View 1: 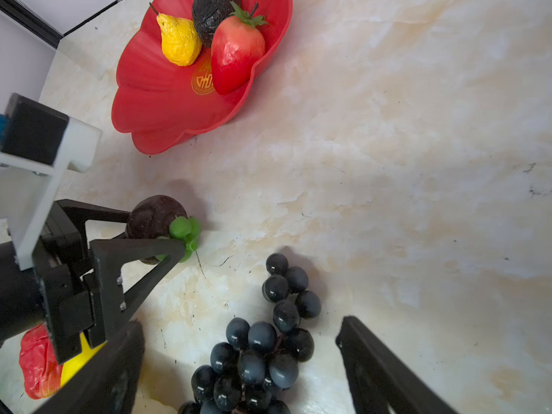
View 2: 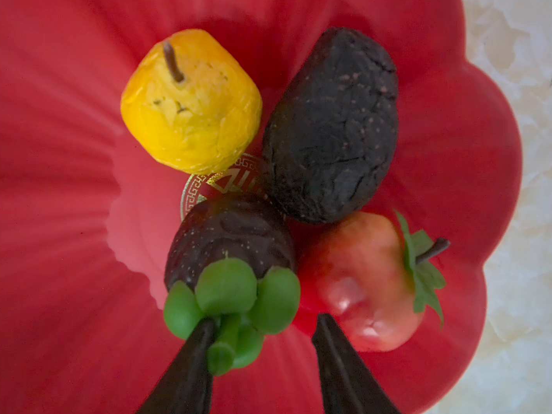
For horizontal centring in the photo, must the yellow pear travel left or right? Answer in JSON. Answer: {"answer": "right"}
